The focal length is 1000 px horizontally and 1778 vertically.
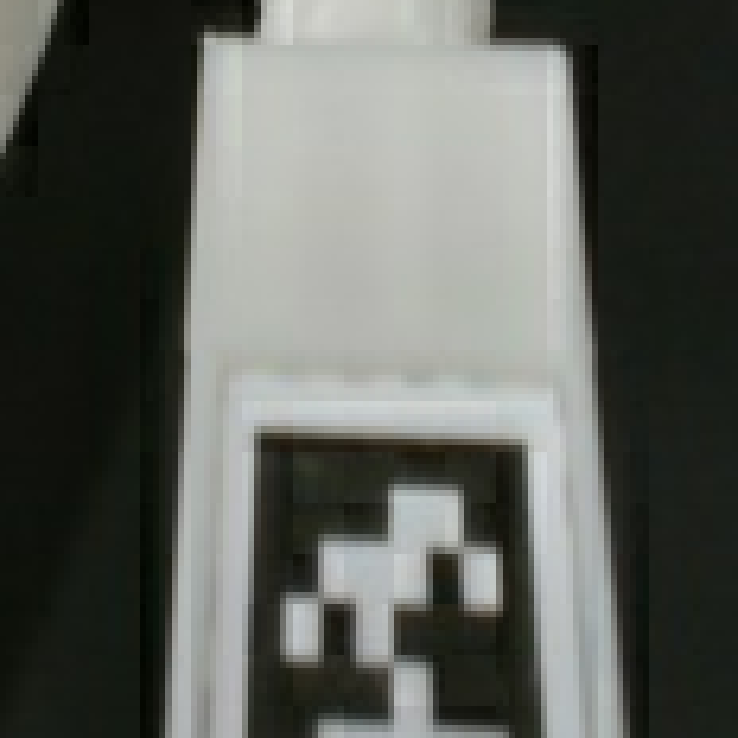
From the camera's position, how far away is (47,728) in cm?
13.6

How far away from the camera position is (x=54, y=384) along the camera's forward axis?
150 mm

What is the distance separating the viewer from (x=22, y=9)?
15.8 cm

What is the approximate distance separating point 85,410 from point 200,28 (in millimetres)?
43

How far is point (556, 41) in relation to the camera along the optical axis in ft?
0.539

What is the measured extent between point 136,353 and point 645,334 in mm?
75

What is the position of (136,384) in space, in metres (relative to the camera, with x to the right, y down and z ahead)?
(-0.035, 0.001, 0.150)

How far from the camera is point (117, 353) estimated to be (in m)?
0.151

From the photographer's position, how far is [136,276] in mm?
155

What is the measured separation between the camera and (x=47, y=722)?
0.136 meters

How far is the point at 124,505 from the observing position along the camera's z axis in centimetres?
14.4

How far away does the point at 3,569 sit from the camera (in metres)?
0.143

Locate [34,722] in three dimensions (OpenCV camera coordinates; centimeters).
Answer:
(-4.6, 2.7, 13.6)

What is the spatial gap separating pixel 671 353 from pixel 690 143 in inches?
0.85

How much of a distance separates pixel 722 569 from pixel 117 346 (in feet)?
0.290

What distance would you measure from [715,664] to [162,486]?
7.7cm

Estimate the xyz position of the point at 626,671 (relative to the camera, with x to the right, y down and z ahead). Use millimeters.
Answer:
(34, 22, 135)
